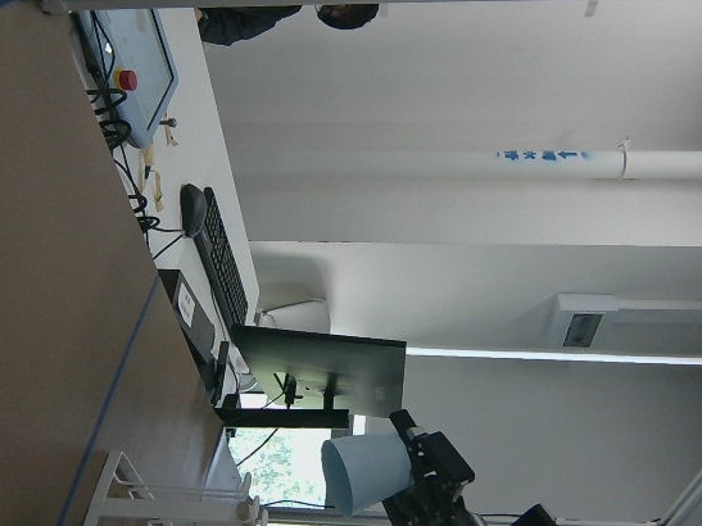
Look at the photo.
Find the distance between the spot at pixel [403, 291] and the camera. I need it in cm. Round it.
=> Roughly 267 centimeters from the viewpoint.
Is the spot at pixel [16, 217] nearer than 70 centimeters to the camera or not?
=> Yep
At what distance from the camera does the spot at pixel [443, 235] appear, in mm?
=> Estimated at 2463 millimeters.
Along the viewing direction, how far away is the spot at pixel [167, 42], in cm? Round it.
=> I'd say 102 centimeters.
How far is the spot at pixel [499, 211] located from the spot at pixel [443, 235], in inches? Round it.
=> Close to 11 inches.
